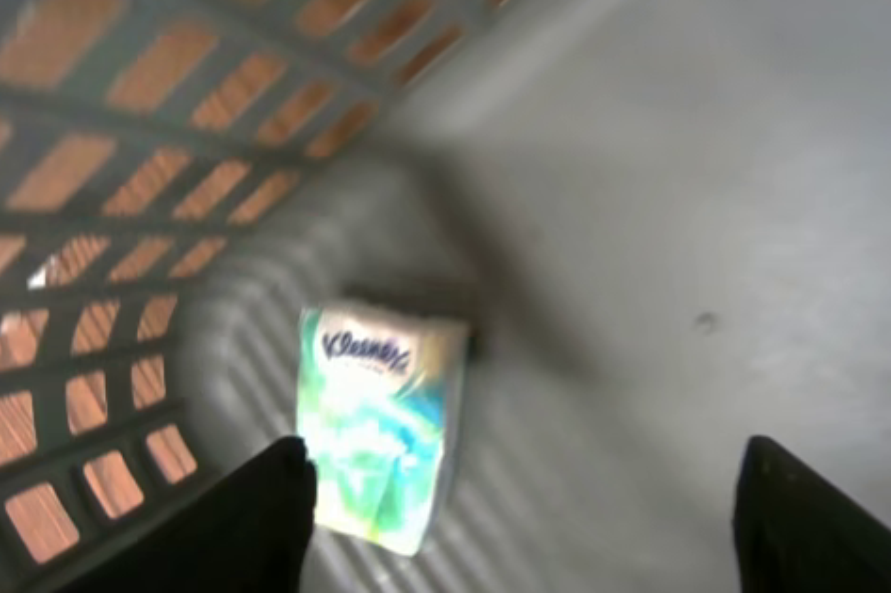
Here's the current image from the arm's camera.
left-right and up-down from the tool axis to the dark plastic basket at pixel (123, 85) - Left: 7.8cm and up: 4.9cm
the small Kleenex tissue pack at pixel (379, 424) distance (gripper tips) - 10.7cm
gripper advance to level with the dark plastic basket at pixel (123, 85) - 5.7cm
